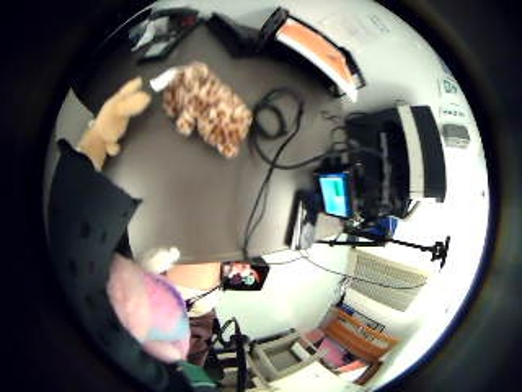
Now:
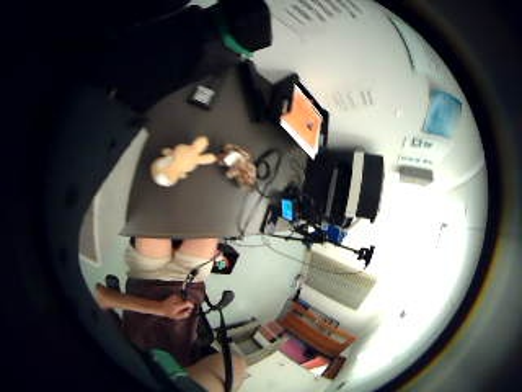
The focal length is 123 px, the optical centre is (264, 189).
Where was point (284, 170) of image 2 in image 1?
[314, 125]
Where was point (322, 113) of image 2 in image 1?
[340, 49]
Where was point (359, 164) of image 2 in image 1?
[409, 121]
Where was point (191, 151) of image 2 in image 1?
[113, 98]
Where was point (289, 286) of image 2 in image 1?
[333, 292]
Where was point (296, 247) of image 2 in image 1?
[339, 248]
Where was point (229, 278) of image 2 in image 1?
[260, 294]
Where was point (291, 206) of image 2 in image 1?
[341, 187]
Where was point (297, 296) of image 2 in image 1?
[341, 301]
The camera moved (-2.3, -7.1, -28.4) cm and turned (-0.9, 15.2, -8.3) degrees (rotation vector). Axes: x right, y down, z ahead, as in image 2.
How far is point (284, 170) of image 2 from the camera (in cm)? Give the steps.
Match in image 1: (314, 125)
Lens distortion: too large to triangulate
Depth by eye ≈ 61.9 cm
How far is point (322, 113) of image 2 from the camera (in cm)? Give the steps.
Match in image 1: (340, 49)
Lens distortion: too large to triangulate
Depth by eye ≈ 61.2 cm
